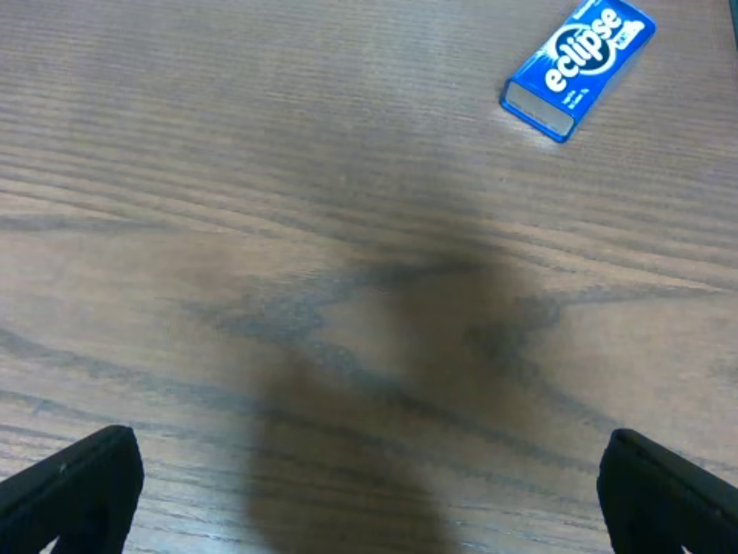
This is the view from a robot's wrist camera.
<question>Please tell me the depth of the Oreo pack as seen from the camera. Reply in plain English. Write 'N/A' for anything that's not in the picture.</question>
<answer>N/A</answer>
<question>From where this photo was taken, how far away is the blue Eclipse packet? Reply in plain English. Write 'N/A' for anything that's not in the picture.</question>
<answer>The blue Eclipse packet has a depth from the camera of 235 mm.</answer>
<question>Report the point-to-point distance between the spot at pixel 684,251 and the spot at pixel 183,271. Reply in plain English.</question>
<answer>The spot at pixel 684,251 and the spot at pixel 183,271 sit about 222 mm from each other.</answer>
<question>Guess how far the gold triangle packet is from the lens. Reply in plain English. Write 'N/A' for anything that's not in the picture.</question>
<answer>N/A</answer>
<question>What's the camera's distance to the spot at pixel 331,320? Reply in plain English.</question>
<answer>The range from the camera to the spot at pixel 331,320 is 209 mm.</answer>
